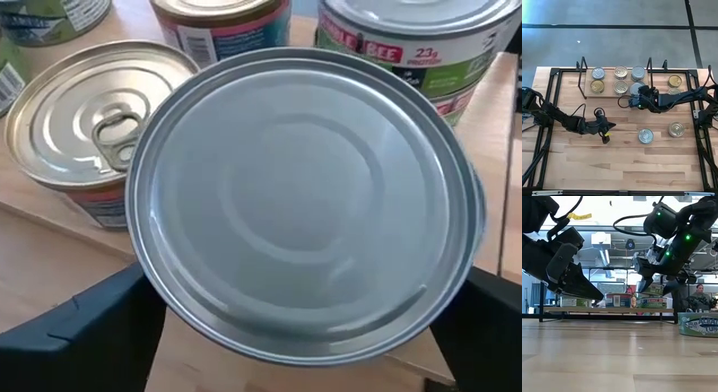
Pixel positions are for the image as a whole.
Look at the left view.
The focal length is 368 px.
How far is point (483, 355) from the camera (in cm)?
7.7
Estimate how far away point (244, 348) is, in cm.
7.5
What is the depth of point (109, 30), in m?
0.279
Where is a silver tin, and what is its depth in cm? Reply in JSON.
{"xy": [308, 204], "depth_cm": 8.4}
